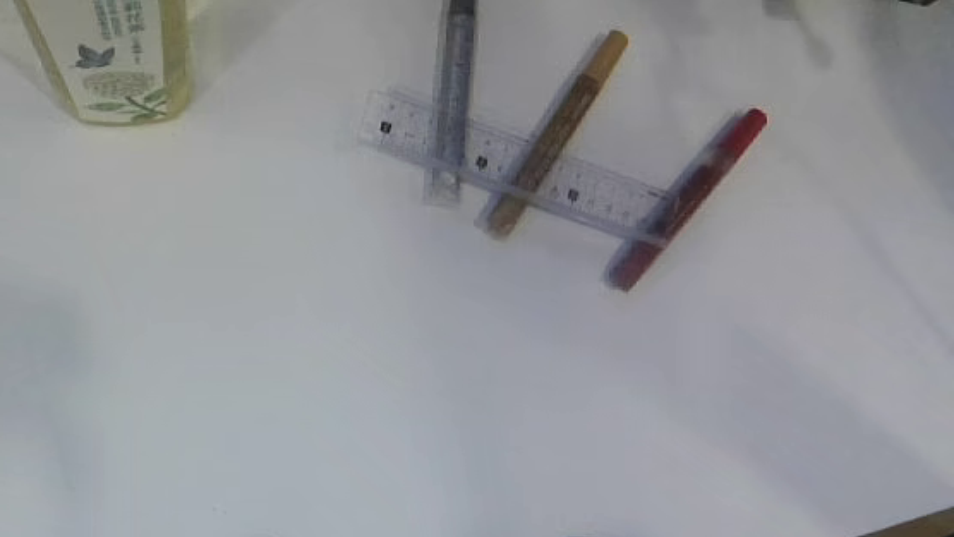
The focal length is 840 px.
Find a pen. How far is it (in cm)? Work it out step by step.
Pixel: (685, 199)
Edge pixels: (613, 285), (757, 110)
Size in the image = sqrt((757 - 613)^2 + (285 - 110)^2) = 227 px
Real size: about 12.7 cm
Depth = focal length * real size / size in the image = 840 * 12.7 / 227 = 47.0 cm
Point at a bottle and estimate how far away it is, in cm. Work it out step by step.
Pixel: (114, 48)
Edge pixels: (42, 59), (187, 59)
Size in the image = 187 - 42 = 145 px
Real size: about 5.7 cm
Depth = focal length * real size / size in the image = 840 * 5.7 / 145 = 33.0 cm
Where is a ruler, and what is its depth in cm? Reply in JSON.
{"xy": [582, 191], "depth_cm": 43.7}
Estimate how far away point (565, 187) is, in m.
0.434
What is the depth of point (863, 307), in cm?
47.1
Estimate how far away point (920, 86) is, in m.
0.493
